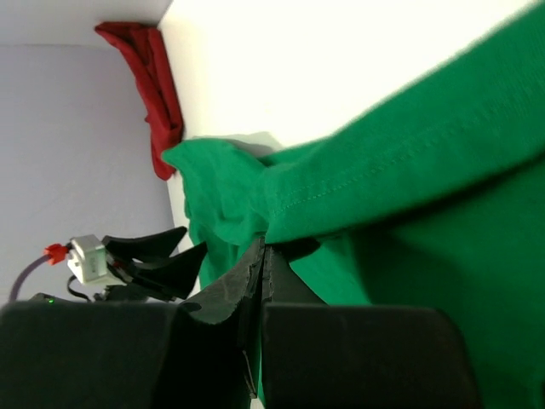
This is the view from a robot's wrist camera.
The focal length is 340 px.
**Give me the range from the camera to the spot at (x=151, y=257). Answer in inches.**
The spot at (x=151, y=257) sits about 19.8 in away.

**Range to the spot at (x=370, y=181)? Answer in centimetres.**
Roughly 12.0 cm from the viewpoint.

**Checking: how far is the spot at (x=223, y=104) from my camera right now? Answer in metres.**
Approximately 0.331 m.

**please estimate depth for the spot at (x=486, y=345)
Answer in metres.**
Depth: 0.106 m.

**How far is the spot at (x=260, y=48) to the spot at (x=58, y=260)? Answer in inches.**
About 13.3 in apart.

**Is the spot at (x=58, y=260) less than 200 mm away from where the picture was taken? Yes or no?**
No.

